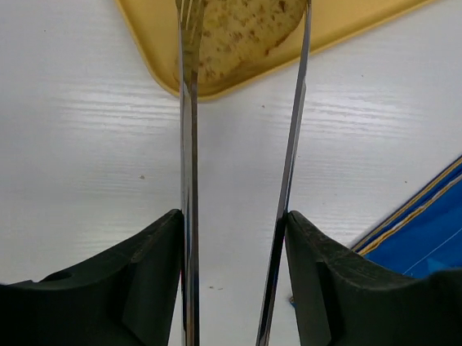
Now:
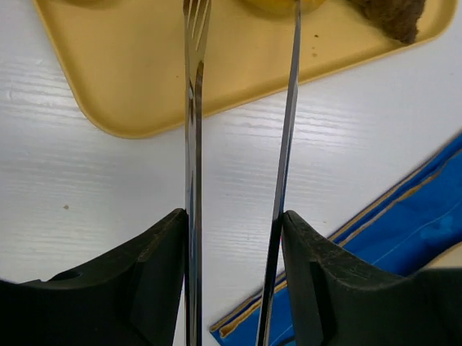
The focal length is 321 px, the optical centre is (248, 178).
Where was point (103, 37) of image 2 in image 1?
[165, 1]
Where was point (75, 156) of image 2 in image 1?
[146, 125]
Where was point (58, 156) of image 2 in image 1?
[131, 126]
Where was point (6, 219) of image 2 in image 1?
[88, 191]
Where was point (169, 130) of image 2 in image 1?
[235, 91]
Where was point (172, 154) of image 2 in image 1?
[240, 116]
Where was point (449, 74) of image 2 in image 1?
out of view
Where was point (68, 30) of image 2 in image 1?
out of view
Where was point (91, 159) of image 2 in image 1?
[162, 127]
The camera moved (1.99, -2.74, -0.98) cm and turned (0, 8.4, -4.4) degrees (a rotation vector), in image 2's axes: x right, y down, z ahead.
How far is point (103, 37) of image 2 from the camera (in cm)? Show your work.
Match in image 1: (165, 1)
Lens distortion: small
Corrected for the turn = (165, 1) rotated by (0, -8.4, 4.4) degrees = (127, -15)
Disparity in y = -15 − 37 = -52 px
Pixels from centre = -15 − 178 = -193 px
Depth = (focal length × move down − pixels from centre × move ahead) / disparity = (321 × (-2.74) − (-193) × (-0.98)) / (-52) = (-879.54 − 189.14) / (-52) = -1068.68 / (-52) = 20.6 cm
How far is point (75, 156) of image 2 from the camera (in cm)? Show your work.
Match in image 1: (146, 125)
Lens distortion: small
Corrected for the turn = (146, 125) rotated by (0, -8.4, 4.4) degrees = (96, 112)
Disparity in y = 112 − 156 = -44 px
Pixels from centre = 112 − 178 = -66 px
Depth = (focal length × move down − pixels from centre × move ahead) / disparity = (321 × (-2.74) − (-66) × (-0.98)) / (-44) = (-879.54 − 64.68) / (-44) = -944.22 / (-44) = 21.5 cm
